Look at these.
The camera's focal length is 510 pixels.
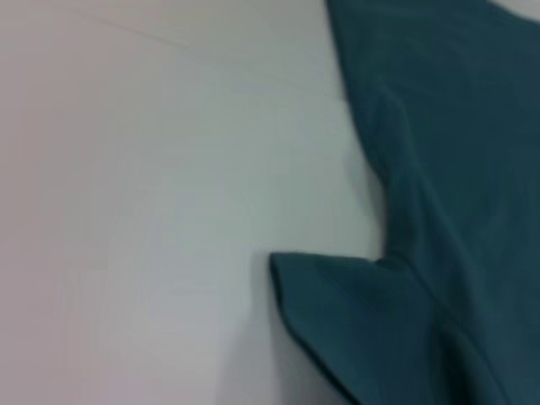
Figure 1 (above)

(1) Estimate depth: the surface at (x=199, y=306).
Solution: 238 millimeters.
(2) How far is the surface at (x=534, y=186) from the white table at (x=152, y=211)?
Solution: 333 millimeters.
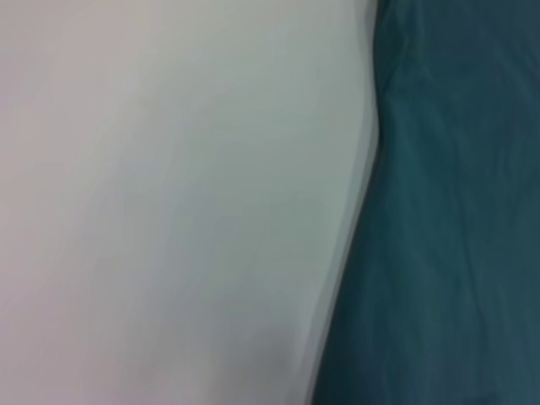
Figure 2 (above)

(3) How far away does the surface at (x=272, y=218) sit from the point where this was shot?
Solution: 209 millimeters.
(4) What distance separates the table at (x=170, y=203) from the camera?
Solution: 175 millimeters.
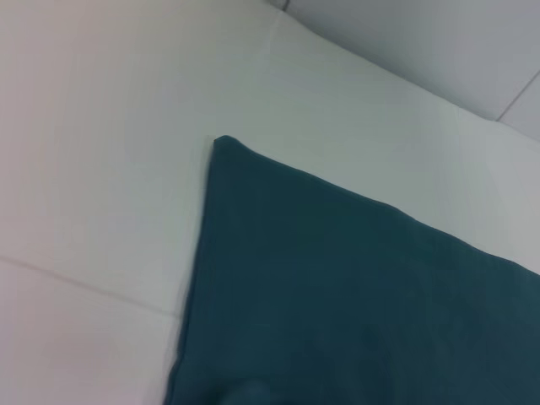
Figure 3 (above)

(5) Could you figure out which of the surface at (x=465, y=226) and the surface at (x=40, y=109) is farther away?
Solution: The surface at (x=465, y=226).
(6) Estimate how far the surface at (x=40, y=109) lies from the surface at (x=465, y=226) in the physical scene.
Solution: 412 millimeters.
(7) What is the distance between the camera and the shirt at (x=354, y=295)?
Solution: 380 millimeters.
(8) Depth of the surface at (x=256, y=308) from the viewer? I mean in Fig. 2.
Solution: 193 millimeters.
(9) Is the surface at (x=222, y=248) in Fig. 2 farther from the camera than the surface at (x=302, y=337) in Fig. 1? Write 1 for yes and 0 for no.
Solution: 0
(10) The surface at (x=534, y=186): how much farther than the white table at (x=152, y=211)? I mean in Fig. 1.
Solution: 176 millimeters.
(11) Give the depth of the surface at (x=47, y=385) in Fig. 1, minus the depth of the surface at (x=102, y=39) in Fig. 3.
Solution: -293 millimeters.
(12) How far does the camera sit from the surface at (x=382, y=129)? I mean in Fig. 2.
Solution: 286 millimeters.
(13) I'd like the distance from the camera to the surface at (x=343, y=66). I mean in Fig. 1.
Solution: 422 millimeters.
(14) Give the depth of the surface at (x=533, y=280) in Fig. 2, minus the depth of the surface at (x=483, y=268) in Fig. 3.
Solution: -105 millimeters.
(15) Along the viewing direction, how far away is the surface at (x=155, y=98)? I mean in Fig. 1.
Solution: 306 millimeters.
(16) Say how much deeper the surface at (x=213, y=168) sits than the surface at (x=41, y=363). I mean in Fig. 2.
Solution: 57 millimeters.
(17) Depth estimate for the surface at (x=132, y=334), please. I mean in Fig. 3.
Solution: 277 millimeters.
